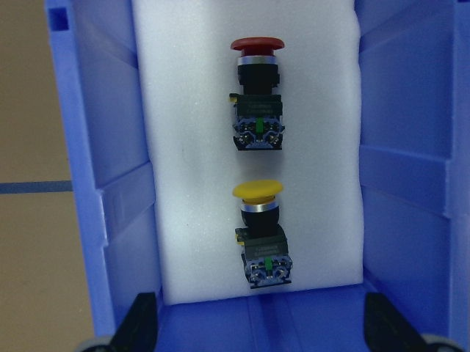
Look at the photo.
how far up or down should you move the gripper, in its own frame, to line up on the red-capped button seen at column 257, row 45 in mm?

138 mm up

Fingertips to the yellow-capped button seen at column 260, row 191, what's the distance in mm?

103 mm

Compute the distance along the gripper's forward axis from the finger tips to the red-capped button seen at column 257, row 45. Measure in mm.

87 mm

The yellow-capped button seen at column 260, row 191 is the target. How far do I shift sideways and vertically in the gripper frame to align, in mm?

4 mm right, 37 mm up

